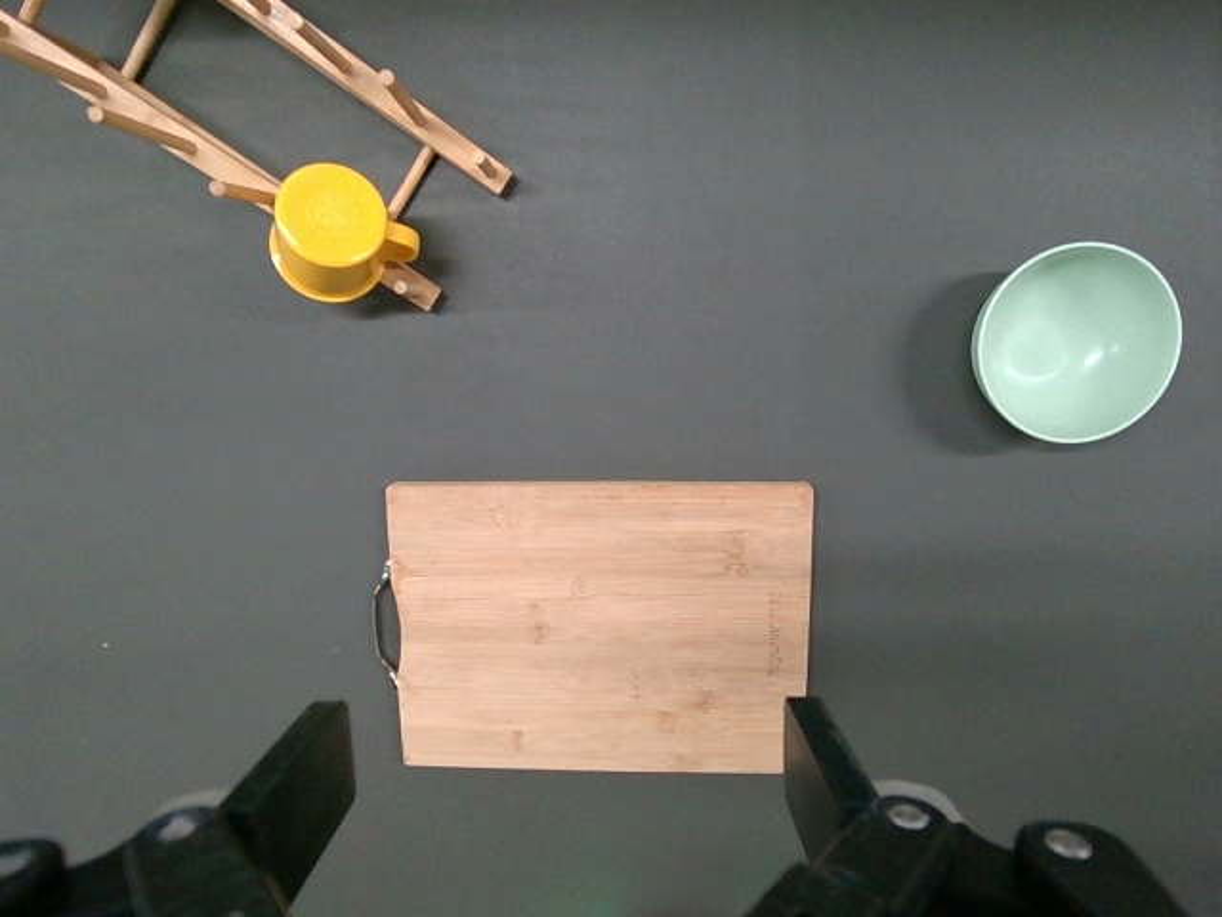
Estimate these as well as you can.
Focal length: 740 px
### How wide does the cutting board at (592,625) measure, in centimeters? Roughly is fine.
32 centimeters.

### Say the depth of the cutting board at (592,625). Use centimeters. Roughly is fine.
59 centimeters.

